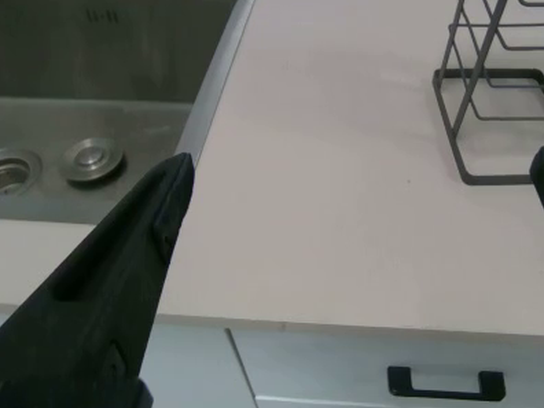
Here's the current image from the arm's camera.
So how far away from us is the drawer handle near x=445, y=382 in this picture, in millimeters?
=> Roughly 352 mm.
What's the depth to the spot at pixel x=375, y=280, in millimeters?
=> Roughly 284 mm from the viewpoint.
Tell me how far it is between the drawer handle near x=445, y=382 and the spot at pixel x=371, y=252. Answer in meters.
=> 0.146 m or so.
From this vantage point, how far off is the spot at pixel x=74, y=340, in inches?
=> I'd estimate 2.9 in.
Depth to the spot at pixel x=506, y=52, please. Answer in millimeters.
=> The depth is 433 mm.
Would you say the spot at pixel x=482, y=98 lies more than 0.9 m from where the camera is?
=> nope
